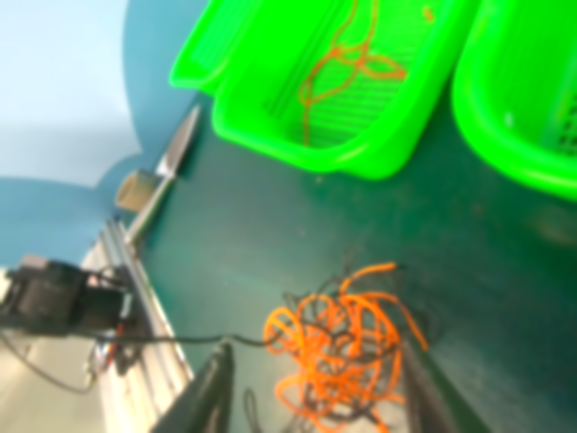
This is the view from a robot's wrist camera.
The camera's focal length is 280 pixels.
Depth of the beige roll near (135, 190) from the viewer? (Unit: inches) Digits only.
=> 22.4
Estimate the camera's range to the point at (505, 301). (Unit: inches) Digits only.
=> 7.1
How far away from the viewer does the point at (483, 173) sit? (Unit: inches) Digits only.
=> 8.5
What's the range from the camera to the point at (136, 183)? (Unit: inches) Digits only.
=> 22.4
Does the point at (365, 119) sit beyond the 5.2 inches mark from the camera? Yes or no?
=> Yes
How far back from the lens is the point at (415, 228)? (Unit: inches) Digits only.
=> 9.3
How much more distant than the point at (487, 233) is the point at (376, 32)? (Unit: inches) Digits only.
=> 6.1
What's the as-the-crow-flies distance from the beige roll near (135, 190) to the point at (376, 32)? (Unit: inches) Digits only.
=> 19.8
